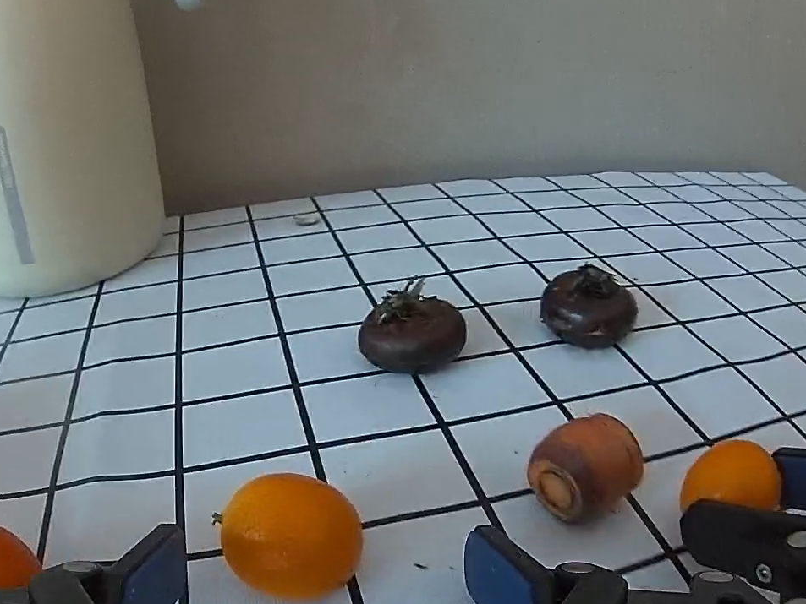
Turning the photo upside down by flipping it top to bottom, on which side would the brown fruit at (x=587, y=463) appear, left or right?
right
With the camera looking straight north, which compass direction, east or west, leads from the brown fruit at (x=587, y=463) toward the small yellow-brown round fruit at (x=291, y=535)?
west
